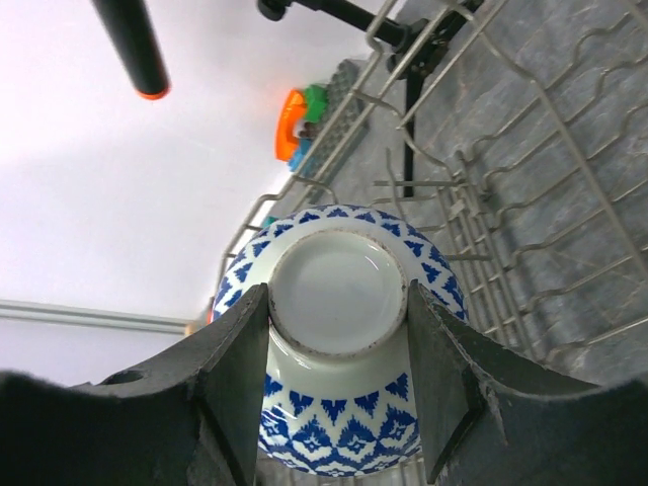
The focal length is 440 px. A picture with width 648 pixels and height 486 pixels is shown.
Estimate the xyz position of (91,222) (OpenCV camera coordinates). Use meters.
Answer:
(-0.378, -0.034, 0.731)

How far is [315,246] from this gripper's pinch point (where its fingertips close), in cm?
1.9

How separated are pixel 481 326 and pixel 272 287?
17.4 cm

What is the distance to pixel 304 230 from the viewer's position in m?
0.170

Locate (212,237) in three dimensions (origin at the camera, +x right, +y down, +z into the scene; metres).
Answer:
(-0.197, -0.010, 0.788)

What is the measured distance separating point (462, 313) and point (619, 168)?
0.128 meters

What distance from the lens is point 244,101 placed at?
0.563 m

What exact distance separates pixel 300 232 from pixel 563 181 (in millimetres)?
163

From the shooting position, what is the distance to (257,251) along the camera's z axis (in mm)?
172

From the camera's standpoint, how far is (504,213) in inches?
10.71

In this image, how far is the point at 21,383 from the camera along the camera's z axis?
0.037m

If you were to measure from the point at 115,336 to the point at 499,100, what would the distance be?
0.952m

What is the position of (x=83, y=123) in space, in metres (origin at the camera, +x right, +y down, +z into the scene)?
(-0.306, -0.153, 0.571)

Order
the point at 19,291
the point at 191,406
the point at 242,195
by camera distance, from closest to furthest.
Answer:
the point at 191,406 < the point at 242,195 < the point at 19,291

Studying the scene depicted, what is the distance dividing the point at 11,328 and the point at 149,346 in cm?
26.2

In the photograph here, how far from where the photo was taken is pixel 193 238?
0.788 m

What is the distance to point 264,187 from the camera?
2.275 feet

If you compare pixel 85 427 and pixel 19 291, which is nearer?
pixel 85 427

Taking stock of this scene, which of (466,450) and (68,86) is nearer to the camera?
(466,450)

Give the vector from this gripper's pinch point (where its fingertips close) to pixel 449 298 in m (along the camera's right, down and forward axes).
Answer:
(0.040, 0.003, 0.010)

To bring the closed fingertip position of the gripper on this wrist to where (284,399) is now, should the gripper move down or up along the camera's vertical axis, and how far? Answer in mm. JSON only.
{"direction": "down", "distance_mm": 35}

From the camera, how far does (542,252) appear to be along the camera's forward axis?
0.797 feet

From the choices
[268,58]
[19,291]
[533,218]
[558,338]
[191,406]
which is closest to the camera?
[191,406]

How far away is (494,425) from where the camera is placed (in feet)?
0.193

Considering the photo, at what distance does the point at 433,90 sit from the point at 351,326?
0.286m

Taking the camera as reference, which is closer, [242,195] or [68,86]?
[68,86]

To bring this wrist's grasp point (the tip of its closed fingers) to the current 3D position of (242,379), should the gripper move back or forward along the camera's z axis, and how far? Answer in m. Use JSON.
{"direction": "back", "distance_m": 0.053}
